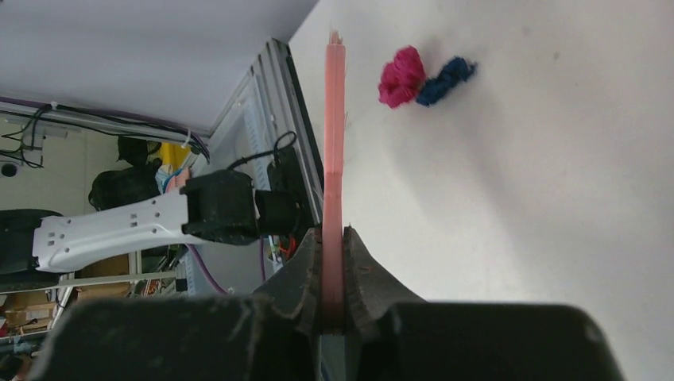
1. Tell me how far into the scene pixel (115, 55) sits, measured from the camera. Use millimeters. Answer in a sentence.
The estimated depth of pixel (115, 55) from the camera is 531 mm.
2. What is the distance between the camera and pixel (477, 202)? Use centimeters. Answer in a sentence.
Looking through the camera, pixel (477, 202) is about 29.3 cm away.
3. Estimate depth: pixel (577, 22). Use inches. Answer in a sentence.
Relative to the camera, pixel (577, 22) sits at a depth of 9.7 in.
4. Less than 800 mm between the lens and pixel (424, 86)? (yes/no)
yes
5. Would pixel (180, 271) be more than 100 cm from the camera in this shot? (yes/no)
no
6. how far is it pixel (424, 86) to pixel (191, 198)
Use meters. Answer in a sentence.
Taking depth into account, pixel (424, 86) and pixel (191, 198) are 0.278 m apart.
